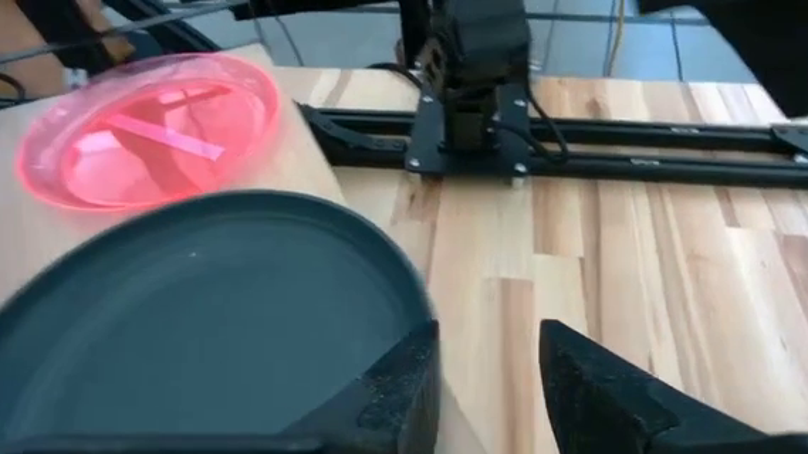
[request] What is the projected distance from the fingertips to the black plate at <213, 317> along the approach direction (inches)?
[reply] Still 3.6 in.
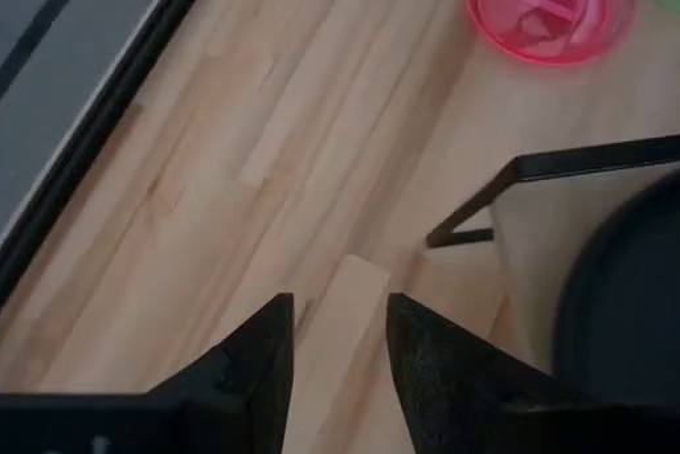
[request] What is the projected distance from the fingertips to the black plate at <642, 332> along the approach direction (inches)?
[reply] Still 2.4 in.
